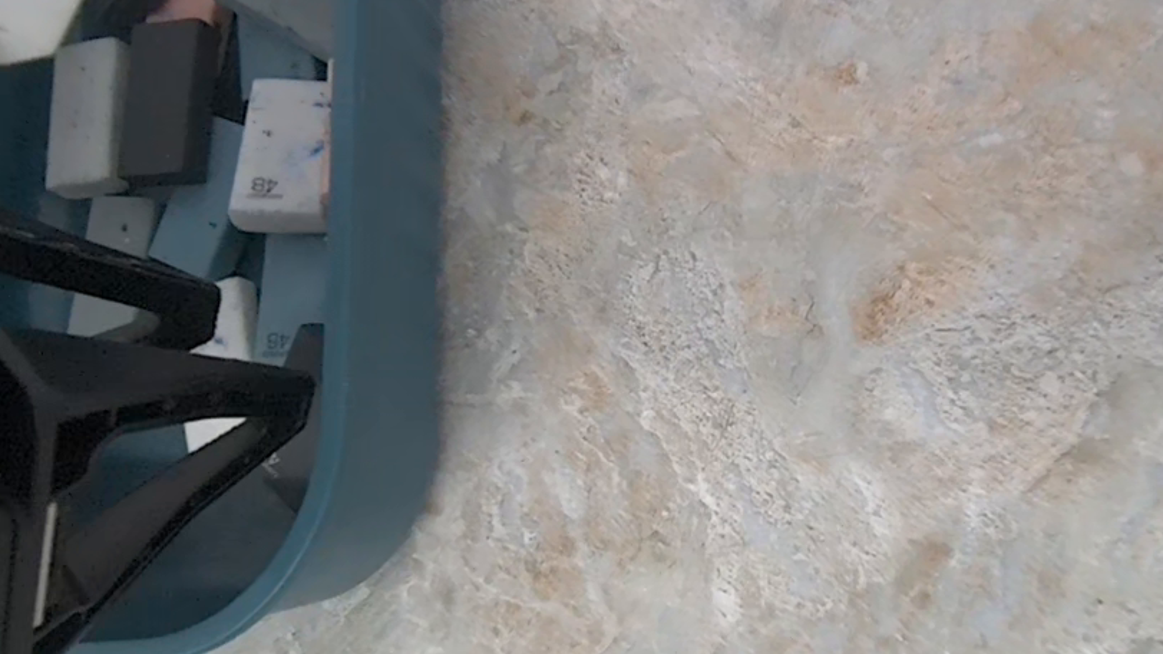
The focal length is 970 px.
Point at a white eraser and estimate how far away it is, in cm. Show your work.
Location: (278, 198)
Edges: (277, 231), (283, 80)
Span in pixels = sqrt((283 - 277)**2 + (231 - 80)**2) = 151 px
Physical span ~ 4.4 cm
Depth = focal length * physical span / span in pixels = 970 * 4.4 / 151 = 28.3 cm
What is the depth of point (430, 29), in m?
0.27
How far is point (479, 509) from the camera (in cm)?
26.9
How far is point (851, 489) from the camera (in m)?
0.25
